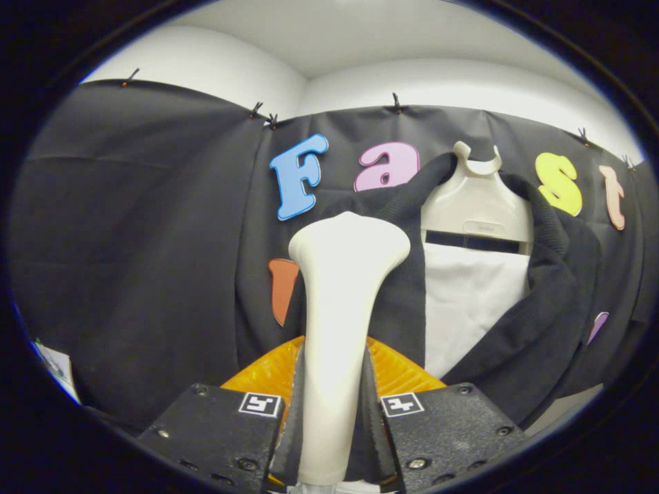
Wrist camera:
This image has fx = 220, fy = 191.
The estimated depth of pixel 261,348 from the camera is 74 cm.
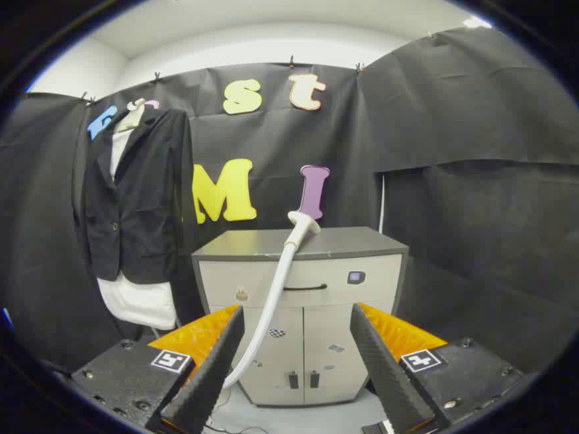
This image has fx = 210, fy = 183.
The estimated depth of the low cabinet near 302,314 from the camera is 50 cm.
